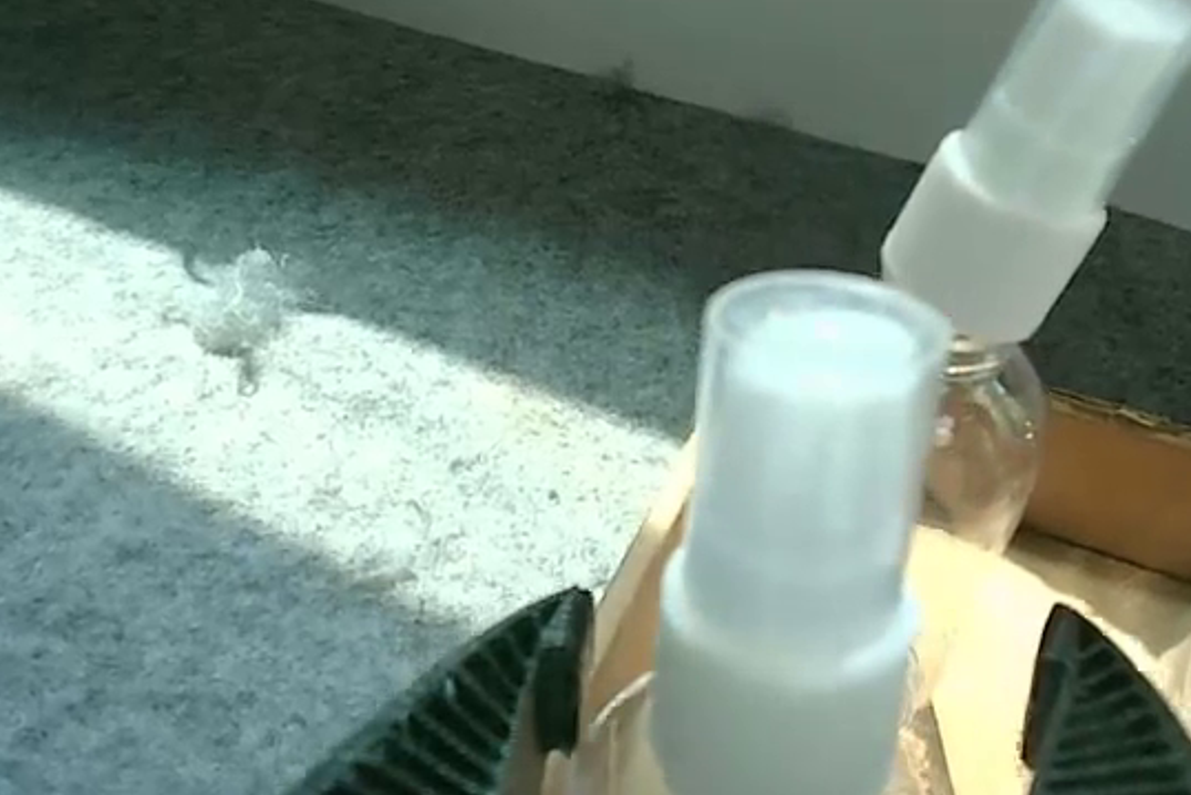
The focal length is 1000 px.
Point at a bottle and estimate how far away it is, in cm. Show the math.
Position in the image: (1001, 218)
Edges: (913, 194), (1081, 261)
Size in pixels = √((1081 - 913)² + (261 - 194)²) = 181 px
Real size ≈ 2.2 cm
Distance from the camera = focal length · real size / size in pixels = 1000 · 2.2 / 181 = 12.2 cm
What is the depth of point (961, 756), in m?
0.201
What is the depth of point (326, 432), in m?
0.255
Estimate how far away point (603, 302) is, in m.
0.291
